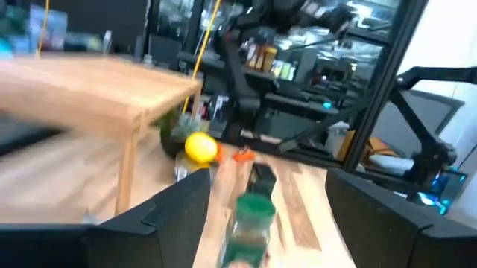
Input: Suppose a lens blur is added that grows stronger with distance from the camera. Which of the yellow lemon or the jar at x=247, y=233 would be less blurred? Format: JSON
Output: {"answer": "the jar"}
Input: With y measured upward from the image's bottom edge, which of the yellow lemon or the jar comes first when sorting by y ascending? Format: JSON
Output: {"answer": "the jar"}
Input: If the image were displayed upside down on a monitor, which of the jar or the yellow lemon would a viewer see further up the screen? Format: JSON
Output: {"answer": "the jar"}
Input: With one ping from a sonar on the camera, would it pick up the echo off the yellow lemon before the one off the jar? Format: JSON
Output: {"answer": "no"}
